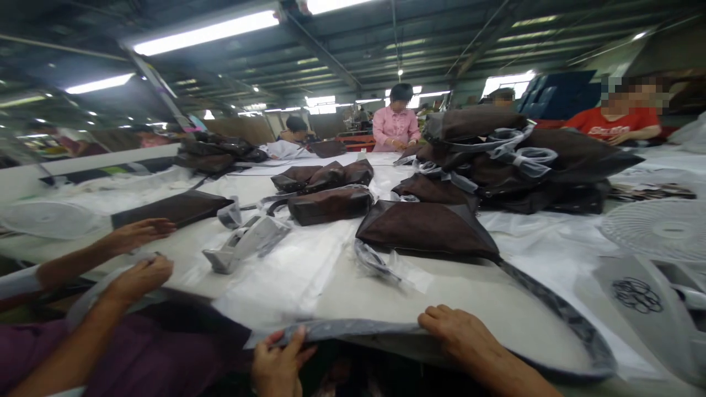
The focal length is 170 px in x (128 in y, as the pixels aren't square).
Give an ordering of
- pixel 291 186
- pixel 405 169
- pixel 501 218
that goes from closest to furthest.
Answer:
pixel 501 218, pixel 291 186, pixel 405 169

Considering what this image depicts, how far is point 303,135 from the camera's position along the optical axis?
5.465 ft

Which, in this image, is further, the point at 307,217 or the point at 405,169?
the point at 405,169

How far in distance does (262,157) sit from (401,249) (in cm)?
164.0

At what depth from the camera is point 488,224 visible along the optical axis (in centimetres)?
55.7

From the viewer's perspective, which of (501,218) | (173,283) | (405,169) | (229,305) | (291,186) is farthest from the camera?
(405,169)

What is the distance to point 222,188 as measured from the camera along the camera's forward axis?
1.072 metres

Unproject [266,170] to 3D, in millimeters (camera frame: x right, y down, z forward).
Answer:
(-702, -278, 1373)

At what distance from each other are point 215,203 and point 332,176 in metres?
0.563

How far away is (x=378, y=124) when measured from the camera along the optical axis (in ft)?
4.900

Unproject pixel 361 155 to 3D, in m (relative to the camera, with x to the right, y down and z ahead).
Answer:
(0.058, -0.448, 1.413)

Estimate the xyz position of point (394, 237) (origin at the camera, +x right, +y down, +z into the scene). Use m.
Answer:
(0.111, 0.147, 0.471)

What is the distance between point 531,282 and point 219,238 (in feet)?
3.010

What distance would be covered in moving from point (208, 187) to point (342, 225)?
1044 mm

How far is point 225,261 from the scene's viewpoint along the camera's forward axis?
46.9cm

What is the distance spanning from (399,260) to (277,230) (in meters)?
0.427

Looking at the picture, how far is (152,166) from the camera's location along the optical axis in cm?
121.7

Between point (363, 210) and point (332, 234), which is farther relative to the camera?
point (363, 210)

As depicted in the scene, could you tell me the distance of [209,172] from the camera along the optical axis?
1.245m

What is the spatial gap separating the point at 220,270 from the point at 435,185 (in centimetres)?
79.3

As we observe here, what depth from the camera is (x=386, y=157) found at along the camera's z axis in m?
1.481

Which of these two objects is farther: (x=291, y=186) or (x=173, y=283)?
(x=291, y=186)

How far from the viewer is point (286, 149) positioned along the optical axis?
150.0 cm
